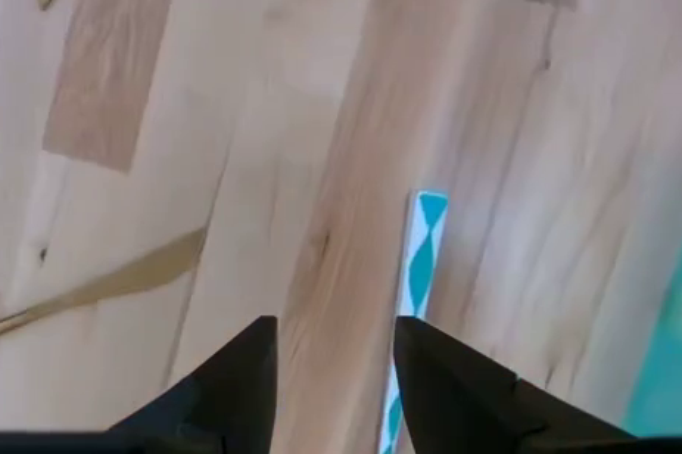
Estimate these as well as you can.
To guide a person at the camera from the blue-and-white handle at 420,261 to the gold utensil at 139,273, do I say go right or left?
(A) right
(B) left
(B)

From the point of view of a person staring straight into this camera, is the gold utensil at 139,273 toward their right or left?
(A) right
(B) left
(A)

